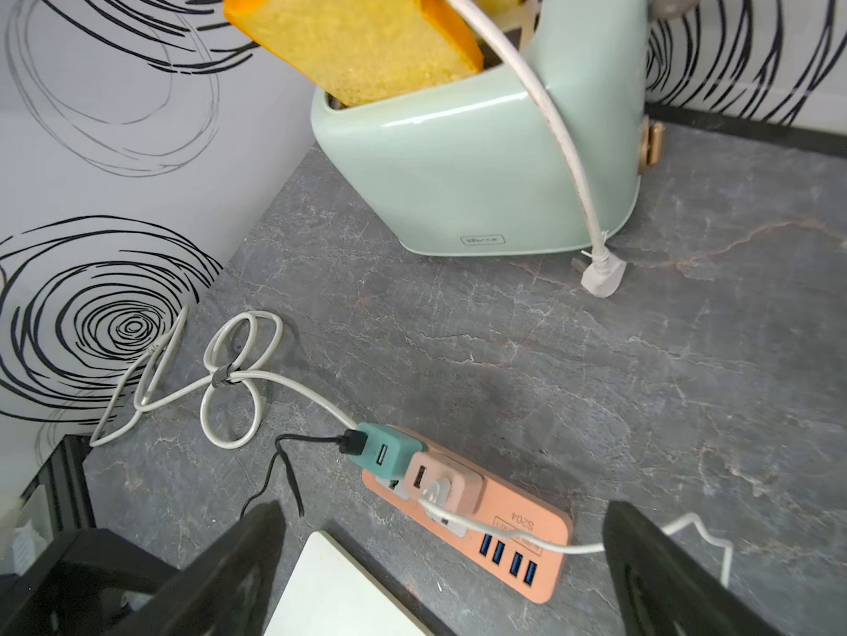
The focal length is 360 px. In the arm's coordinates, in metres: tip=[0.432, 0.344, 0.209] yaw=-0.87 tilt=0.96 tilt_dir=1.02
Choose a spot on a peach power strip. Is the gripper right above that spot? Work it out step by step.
Peach power strip: pixel (485, 497)
Where the gripper would land: (557, 503)
Offset right in the picture ≈ -0.044 m
Offset up in the picture ≈ 0.003 m
Picture right, in the arm's axes = (cos(yaw), sin(yaw)) = (cos(-0.87), sin(-0.87)) = (0.645, -0.764)
Picture up, in the arm's axes = (-sin(yaw), cos(yaw)) = (0.764, 0.645)
Move = offset right × picture right + offset up × picture up = -0.044 × (0.645, -0.764) + 0.003 × (0.764, 0.645) = (-0.026, 0.036) m
Goal = tip + move = (0.432, 0.344) + (-0.026, 0.036) = (0.406, 0.380) m
Distance to move = √((-0.026)² + 0.036²) = 0.044 m
Lined up (within 0.02 m)? 0.044 ≥ 0.02, so no
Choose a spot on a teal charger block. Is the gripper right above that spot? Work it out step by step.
Teal charger block: pixel (389, 449)
Where the gripper would land: (557, 503)
Offset right in the picture ≈ -0.094 m
Offset up in the picture ≈ 0.031 m
Picture right, in the arm's axes = (cos(yaw), sin(yaw)) = (cos(-0.87), sin(-0.87)) = (0.645, -0.764)
Picture up, in the arm's axes = (-sin(yaw), cos(yaw)) = (0.764, 0.645)
Move = offset right × picture right + offset up × picture up = -0.094 × (0.645, -0.764) + 0.031 × (0.764, 0.645) = (-0.037, 0.092) m
Goal = tip + move = (0.432, 0.344) + (-0.037, 0.092) = (0.395, 0.436) m
Distance to move = √((-0.037)² + 0.092²) = 0.099 m
Lined up (within 0.02 m)? 0.099 ≥ 0.02, so no
